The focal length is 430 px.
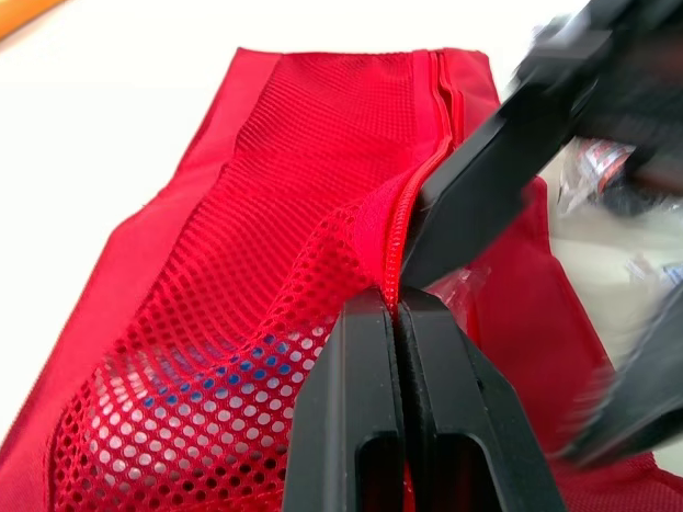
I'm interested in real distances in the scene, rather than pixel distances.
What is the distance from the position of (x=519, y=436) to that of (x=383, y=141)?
158mm

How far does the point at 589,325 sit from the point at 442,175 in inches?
3.37

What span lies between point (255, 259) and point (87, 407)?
0.06m

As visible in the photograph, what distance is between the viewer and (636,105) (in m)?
0.10

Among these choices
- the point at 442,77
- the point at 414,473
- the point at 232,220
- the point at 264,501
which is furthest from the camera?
the point at 442,77

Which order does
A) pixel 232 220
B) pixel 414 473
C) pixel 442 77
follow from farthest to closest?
pixel 442 77 > pixel 232 220 > pixel 414 473

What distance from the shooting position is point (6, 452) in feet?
0.38

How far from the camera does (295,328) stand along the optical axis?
4.17 inches

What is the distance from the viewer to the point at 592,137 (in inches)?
4.31

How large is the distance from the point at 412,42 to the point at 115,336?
0.27 metres

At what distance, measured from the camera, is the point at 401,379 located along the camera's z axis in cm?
7.0

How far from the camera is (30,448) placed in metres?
0.11

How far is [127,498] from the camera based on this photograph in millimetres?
95

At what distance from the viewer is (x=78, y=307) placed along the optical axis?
0.498 ft

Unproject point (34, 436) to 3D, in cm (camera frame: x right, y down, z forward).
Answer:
(-8.1, 4.8, 11.3)

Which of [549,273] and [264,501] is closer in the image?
[264,501]

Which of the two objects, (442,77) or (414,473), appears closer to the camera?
(414,473)

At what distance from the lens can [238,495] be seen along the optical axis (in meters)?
0.09

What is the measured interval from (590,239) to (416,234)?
11.4cm

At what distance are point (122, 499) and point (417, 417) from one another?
0.07 meters

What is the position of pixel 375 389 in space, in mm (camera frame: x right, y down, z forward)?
(5, 19, 61)

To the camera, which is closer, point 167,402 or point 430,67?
point 167,402

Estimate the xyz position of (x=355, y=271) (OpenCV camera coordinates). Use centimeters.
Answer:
(0.4, 0.4, 10.8)
